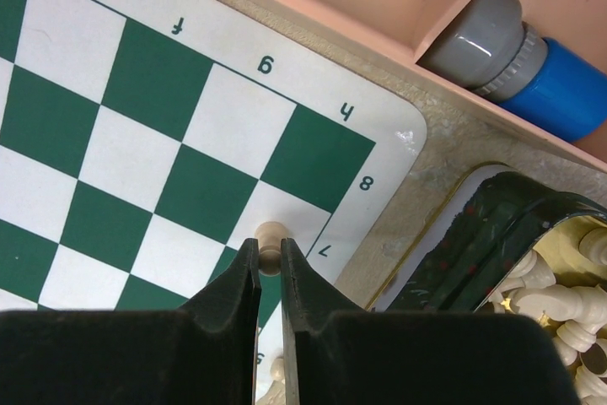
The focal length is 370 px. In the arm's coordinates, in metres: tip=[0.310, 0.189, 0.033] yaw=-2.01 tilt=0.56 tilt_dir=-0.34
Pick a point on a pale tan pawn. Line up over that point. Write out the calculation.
Pale tan pawn: pixel (271, 232)
Spot straight below the gripper: (273, 225)
Offset right in the image: about -0.001 m
Offset up in the image: about -0.002 m
Image right, in the arm's axes = (cos(yaw), sin(yaw)) = (cos(-2.01), sin(-2.01)) = (-0.425, -0.905)
Image up, in the arm's axes = (-sin(yaw), cos(yaw)) = (0.905, -0.425)
Move = offset right * image right + offset up * image up = -0.001 * (-0.425, -0.905) + (-0.002) * (0.905, -0.425) = (-0.001, 0.002) m
Target = tip + move = (0.310, 0.189) + (-0.001, 0.002) = (0.309, 0.191) m
Distance to move = sqrt((-0.001)^2 + 0.002^2) = 0.002 m
Lined up already (within 0.02 m)? 0.002 < 0.02, so yes
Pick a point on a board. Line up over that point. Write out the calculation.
Board: pixel (131, 126)
Spot straight below the gripper: (273, 225)
Offset right in the image: about -0.061 m
Offset up in the image: about 0.045 m
Image right, in the arm's axes = (cos(yaw), sin(yaw)) = (cos(-2.01), sin(-2.01)) = (-0.425, -0.905)
Image up, in the arm's axes = (-sin(yaw), cos(yaw)) = (0.905, -0.425)
Move = offset right * image right + offset up * image up = -0.061 * (-0.425, -0.905) + 0.045 * (0.905, -0.425) = (0.067, 0.036) m
Target = tip + move = (0.310, 0.189) + (0.067, 0.036) = (0.377, 0.225) m
Distance to move = sqrt(0.067^2 + 0.036^2) = 0.076 m
Lined up already (within 0.02 m)? 0.076 >= 0.02, so no
